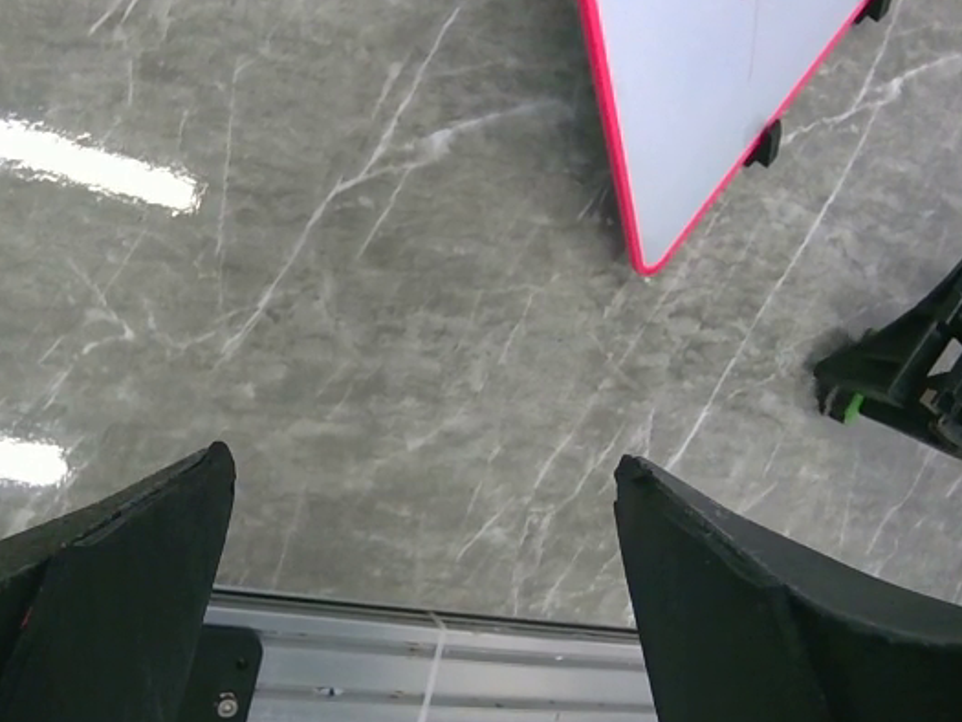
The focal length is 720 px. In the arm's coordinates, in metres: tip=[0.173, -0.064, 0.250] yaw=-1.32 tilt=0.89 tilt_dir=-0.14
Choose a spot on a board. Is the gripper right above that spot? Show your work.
Board: at (706, 32)
Spot straight below the gripper: (243, 383)
Gap right in the picture ~ 0.206 m
Gap up in the picture ~ 0.175 m
Picture right, in the arm's axes = (cos(yaw), sin(yaw)) = (cos(-1.32), sin(-1.32)) = (0.248, -0.969)
Picture up, in the arm's axes = (-sin(yaw), cos(yaw)) = (0.969, 0.248)
Move = gap right * picture right + gap up * picture up = 0.206 * (0.248, -0.969) + 0.175 * (0.969, 0.248) = (0.221, -0.156) m
New position = tip + move = (0.173, -0.064) + (0.221, -0.156) = (0.394, -0.220) m
Length of the move = sqrt(0.221**2 + (-0.156)**2) = 0.271 m
Lined up (within 0.02 m)? 0.271 >= 0.02, so no
